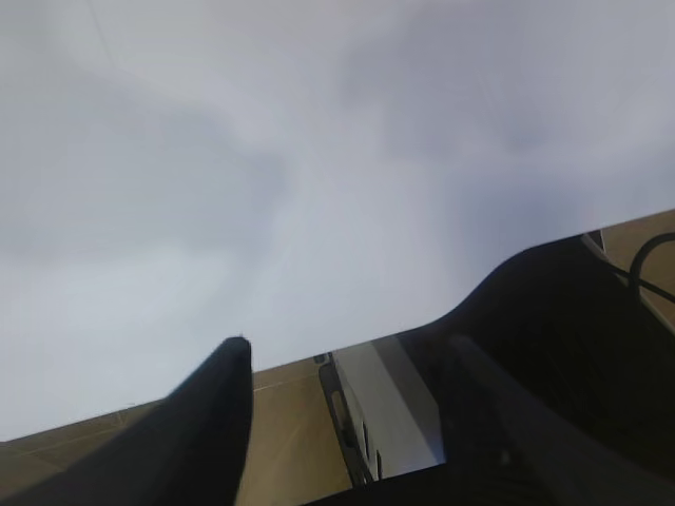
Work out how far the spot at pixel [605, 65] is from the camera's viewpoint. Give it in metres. 0.241 metres
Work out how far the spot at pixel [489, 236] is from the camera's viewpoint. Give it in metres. 0.251 metres
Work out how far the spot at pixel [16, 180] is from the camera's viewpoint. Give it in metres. 0.219 metres
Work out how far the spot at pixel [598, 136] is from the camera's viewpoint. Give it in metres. 0.248 metres
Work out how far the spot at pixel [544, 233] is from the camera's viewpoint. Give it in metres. 0.254 metres
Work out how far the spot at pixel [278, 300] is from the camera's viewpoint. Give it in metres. 0.244 metres
